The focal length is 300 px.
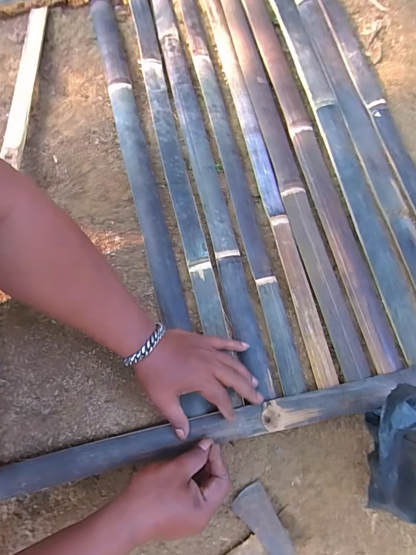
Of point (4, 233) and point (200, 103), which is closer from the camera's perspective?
point (4, 233)

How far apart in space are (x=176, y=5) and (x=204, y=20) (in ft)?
0.240

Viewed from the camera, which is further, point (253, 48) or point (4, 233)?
point (253, 48)

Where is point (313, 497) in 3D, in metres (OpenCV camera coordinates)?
(0.140, 0.292, 0.372)

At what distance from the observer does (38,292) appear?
0.262 metres

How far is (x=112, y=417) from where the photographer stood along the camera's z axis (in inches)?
15.31

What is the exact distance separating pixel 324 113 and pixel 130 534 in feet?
2.202

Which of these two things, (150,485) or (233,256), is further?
(233,256)

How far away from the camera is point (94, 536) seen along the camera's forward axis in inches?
9.66

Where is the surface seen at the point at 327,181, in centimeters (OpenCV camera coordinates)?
(19.9, -15.8, 51.7)

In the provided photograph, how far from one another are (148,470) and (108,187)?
0.430m

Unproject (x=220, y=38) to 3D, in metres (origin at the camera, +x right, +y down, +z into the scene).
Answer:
(0.024, -0.468, 0.631)

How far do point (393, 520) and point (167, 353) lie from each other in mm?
378

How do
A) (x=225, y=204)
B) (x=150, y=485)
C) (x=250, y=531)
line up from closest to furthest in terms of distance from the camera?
1. (x=150, y=485)
2. (x=250, y=531)
3. (x=225, y=204)

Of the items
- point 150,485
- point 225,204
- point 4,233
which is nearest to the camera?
point 4,233

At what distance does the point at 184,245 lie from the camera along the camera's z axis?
46.5 centimetres

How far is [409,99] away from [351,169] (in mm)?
233

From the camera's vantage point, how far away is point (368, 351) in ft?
1.477

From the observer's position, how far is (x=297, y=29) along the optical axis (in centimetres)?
63.2

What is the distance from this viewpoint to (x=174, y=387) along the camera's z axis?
0.345m

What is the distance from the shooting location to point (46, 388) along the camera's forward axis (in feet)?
1.323

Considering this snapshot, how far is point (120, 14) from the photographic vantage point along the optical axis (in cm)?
64.6

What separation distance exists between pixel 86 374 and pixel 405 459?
1.441ft
